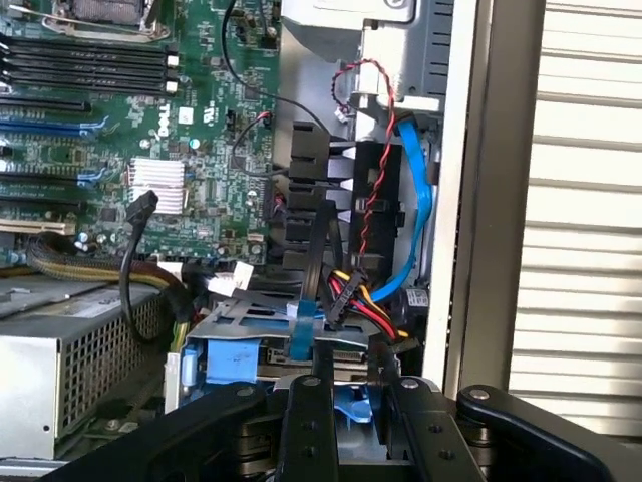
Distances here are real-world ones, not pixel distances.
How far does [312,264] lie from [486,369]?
0.10 metres

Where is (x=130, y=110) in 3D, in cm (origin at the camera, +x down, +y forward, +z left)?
(-11.4, 33.2, 16.1)

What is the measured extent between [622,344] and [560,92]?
0.821 feet

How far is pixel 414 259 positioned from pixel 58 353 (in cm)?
19.1

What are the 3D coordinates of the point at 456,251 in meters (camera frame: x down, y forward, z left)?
(0.003, 0.193, -0.067)

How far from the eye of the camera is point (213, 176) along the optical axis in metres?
0.34

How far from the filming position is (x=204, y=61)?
332 mm

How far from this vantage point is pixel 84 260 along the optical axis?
10.16 inches

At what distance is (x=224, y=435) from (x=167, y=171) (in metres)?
0.28

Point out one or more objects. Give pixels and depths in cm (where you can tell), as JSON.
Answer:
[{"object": "black power plug", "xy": [346, 297], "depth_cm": 16.8}, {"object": "blue cable", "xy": [421, 201]}, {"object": "disk", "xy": [348, 404], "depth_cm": 23.3}, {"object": "blue carrier", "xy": [226, 366], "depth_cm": 20.7}]

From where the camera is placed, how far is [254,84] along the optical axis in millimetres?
334

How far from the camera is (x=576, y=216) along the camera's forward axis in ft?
1.22

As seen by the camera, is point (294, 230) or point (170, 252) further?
point (170, 252)

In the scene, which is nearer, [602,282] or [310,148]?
[310,148]

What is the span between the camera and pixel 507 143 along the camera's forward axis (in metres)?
0.19

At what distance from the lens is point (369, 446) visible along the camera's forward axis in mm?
237

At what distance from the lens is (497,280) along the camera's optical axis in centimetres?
19.3

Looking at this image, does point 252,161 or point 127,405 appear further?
point 252,161
